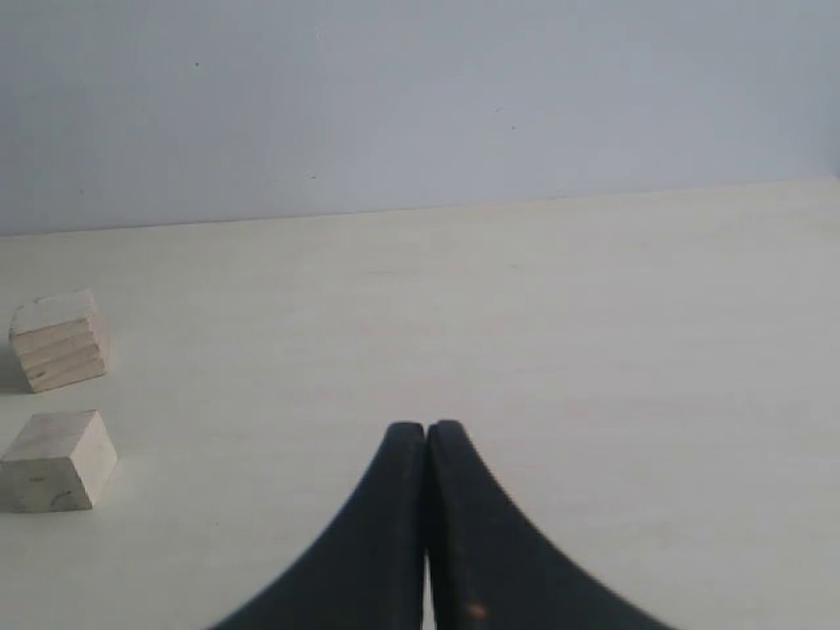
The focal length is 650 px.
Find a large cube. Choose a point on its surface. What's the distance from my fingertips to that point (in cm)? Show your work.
Where the fingertips would meet: at (426, 471), depth: about 12.0 cm
Large cube: at (57, 335), depth: about 45.6 cm
Forward = object depth - fingertip depth = 45.6 - 12.0 = 33.6 cm
Right of the fingertips: about -25.4 cm
Down from the fingertips: about -0.2 cm
Straight-line distance = sqrt(forward^2 + right^2 + down^2) = sqrt(33.6^2 + (-25.4)^2 + (-0.2)^2) = 42.1 cm
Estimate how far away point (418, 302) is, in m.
0.536
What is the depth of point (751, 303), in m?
0.501
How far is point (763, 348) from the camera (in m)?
0.453
